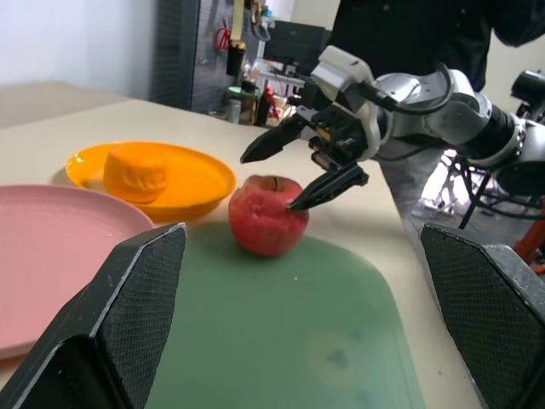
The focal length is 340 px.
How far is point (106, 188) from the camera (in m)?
0.362
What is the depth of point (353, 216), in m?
0.454
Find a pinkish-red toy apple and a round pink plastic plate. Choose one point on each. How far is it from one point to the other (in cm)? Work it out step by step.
Pinkish-red toy apple: pixel (266, 227), depth ≈ 30.4 cm
Round pink plastic plate: pixel (60, 232), depth ≈ 29.6 cm
Gap in the image plane ≈ 18.3 cm
Depth gap = 30.4 − 29.6 = 0.8 cm
Straight-line distance = √(gap in the image plane² + depth gap²) = √(18.3² + 0.8²) = 18.3 cm
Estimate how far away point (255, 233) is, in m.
0.306
